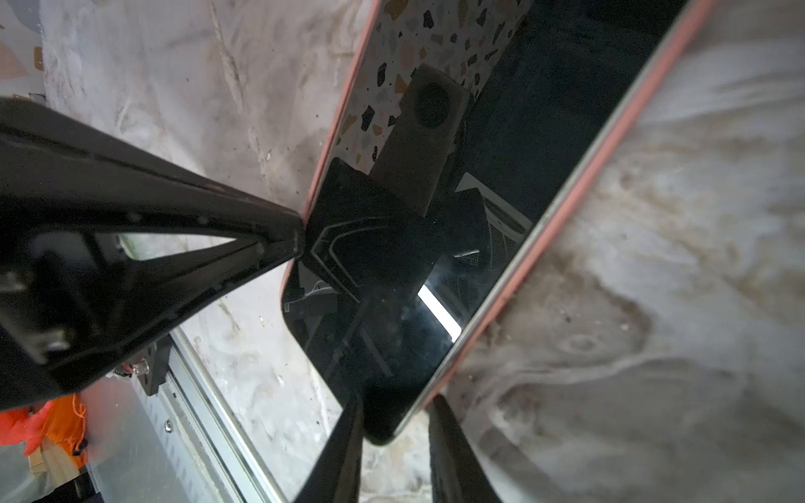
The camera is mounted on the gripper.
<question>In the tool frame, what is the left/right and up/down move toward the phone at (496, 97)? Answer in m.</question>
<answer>0.026m right, then 0.088m up</answer>
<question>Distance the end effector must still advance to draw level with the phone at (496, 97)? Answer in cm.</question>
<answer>1.6cm</answer>
